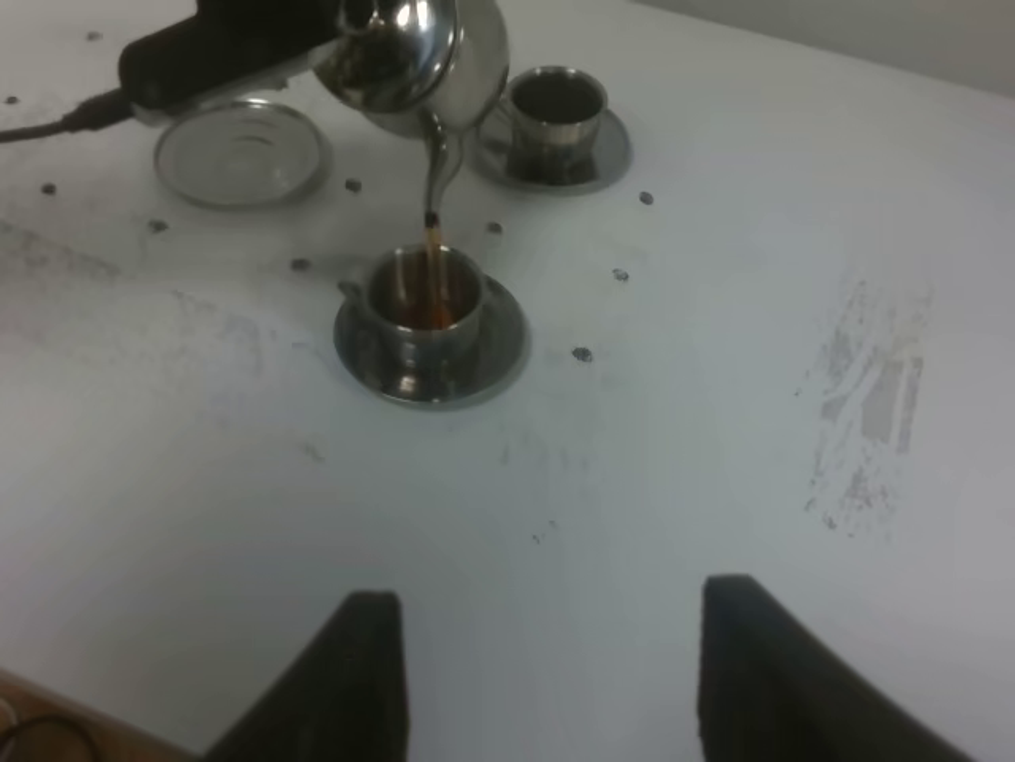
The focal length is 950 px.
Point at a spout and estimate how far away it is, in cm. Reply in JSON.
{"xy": [436, 157], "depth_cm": 40.6}
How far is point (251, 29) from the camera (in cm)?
36.7
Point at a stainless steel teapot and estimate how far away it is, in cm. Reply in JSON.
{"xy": [414, 56], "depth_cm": 36.1}
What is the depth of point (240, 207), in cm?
53.8
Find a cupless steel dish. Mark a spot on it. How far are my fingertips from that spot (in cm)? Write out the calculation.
Where the fingertips would meet: at (541, 632), depth ≈ 12.0 cm
Cupless steel dish: at (241, 154), depth ≈ 56.3 cm
Ahead = object depth − fingertip depth = 56.3 − 12.0 = 44.3 cm
Right of the fingertips ≈ -15.8 cm
Down from the fingertips ≈ -16.7 cm
Distance = √(ahead² + right² + down²) = √(44.3² + (-15.8)² + (-16.7)²) = 49.9 cm
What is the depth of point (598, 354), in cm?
48.3
